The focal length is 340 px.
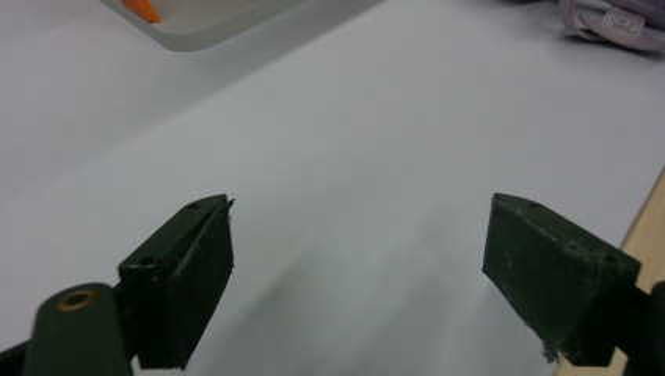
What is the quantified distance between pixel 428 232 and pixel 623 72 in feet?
0.544

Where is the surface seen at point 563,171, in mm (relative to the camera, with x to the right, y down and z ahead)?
(103, -8, 151)

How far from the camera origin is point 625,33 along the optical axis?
0.670 feet

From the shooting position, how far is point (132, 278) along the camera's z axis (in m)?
0.062

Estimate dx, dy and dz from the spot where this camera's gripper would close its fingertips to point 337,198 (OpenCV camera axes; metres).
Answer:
(-0.007, -0.003, 0.030)

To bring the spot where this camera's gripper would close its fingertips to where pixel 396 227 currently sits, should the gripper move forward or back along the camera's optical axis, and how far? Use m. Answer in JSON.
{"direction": "forward", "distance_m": 0.021}

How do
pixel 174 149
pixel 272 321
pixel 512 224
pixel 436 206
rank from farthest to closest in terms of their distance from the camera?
pixel 174 149 > pixel 436 206 > pixel 272 321 > pixel 512 224

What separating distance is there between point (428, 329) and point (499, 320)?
0.079 ft

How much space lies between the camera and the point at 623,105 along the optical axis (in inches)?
6.96

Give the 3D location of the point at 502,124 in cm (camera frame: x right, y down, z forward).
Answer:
(8.5, -3.2, 17.0)

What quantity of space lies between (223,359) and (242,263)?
33mm

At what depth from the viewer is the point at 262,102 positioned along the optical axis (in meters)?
0.184

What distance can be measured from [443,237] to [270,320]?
0.071 m

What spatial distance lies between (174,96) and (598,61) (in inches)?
9.77

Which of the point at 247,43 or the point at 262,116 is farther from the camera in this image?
the point at 247,43

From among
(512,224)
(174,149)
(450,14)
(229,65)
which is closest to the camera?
(512,224)

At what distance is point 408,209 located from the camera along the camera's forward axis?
140mm

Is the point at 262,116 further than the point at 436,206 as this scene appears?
Yes

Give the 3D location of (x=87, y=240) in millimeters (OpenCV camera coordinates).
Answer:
(-97, 21, 133)

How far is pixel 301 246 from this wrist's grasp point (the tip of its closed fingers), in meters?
0.031

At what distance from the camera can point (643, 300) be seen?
0.062 meters

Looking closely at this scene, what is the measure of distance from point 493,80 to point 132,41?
231 mm

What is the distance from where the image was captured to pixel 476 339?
109 millimetres

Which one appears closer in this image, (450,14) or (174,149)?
(174,149)

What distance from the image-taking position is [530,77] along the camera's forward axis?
193mm

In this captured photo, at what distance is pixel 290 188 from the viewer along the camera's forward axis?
14.7 cm

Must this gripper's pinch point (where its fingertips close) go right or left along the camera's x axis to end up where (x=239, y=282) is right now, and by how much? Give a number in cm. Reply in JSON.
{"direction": "left", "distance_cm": 4.3}
